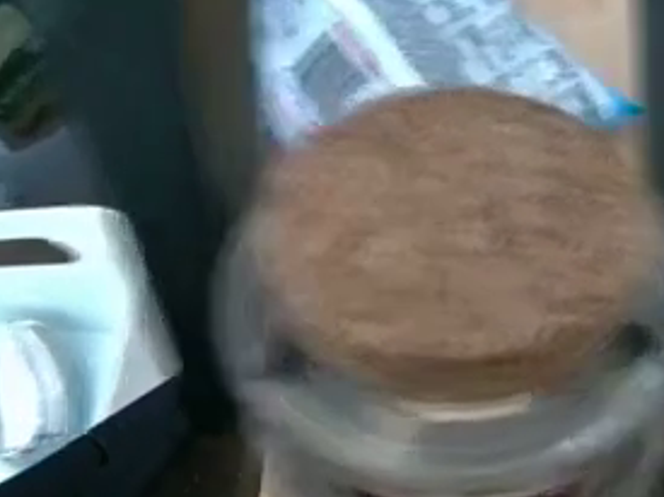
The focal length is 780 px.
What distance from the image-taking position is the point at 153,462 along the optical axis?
0.070 metres

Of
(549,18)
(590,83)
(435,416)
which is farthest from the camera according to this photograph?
(549,18)

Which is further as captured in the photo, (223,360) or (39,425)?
(39,425)

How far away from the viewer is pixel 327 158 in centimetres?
6.5

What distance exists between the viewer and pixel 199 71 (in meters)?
0.068

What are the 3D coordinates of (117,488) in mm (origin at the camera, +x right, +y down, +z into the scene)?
(-18, 20, 66)

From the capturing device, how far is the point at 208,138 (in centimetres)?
6.7

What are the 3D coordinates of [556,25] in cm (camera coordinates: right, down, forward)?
(8.8, -8.8, 30.1)

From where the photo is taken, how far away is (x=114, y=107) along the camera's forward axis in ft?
0.213

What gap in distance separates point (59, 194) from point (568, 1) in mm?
205

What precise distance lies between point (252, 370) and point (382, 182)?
1.9 cm

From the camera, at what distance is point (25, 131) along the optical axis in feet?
1.125

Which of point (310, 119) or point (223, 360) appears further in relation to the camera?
point (310, 119)

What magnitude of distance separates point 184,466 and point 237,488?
0.018m

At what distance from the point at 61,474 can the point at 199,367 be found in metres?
0.014

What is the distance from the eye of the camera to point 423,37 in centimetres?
26.2

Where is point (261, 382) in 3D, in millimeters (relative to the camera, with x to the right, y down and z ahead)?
(-5, 11, 63)

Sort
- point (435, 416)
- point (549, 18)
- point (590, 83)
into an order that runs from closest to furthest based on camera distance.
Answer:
point (435, 416)
point (590, 83)
point (549, 18)

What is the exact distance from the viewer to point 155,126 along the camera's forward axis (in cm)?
6.5

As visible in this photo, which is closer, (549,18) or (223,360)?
(223,360)

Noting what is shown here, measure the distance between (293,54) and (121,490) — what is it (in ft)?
0.752

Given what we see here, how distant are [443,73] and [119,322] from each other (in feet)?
0.471

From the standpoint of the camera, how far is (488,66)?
10.16 inches
